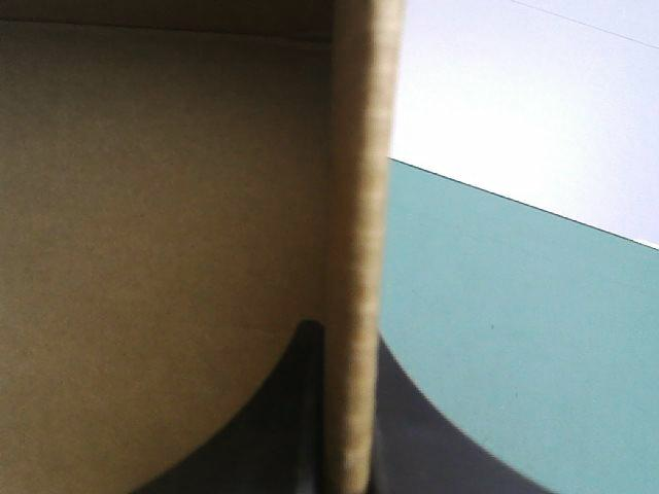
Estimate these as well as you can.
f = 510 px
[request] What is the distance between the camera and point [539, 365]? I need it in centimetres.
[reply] 42.4
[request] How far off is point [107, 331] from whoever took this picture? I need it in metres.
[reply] 0.169
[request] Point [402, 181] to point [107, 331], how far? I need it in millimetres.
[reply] 367
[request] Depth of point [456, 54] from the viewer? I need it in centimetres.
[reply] 55.7
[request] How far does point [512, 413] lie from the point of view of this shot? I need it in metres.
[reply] 0.401
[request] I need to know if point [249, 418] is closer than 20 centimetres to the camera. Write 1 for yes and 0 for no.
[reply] 1
